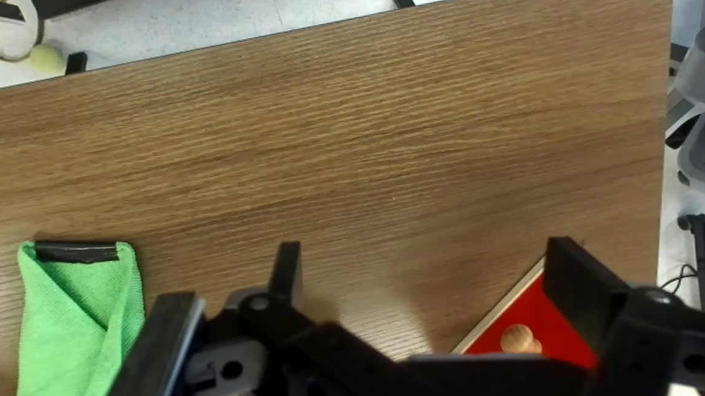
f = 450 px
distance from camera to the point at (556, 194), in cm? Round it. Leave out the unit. 35
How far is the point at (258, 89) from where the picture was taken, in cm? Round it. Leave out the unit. 29
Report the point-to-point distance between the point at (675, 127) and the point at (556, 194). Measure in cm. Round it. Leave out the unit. 62
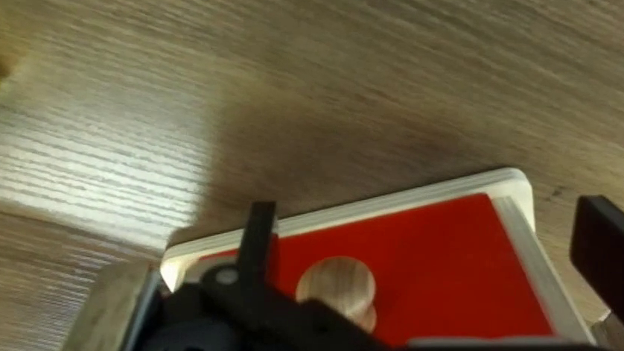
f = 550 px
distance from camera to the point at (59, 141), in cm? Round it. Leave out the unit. 20
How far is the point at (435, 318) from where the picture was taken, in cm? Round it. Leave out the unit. 16
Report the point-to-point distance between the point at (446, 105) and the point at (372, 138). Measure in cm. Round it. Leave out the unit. 3
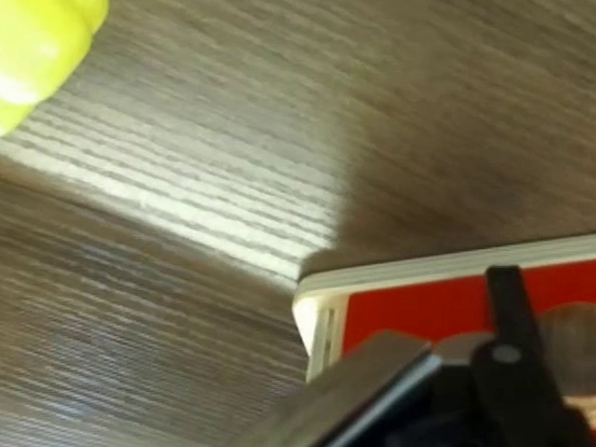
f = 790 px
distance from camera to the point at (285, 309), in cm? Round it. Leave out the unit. 24
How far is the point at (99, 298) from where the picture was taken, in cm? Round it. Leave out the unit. 25
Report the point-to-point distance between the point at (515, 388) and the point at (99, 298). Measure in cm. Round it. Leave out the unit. 17
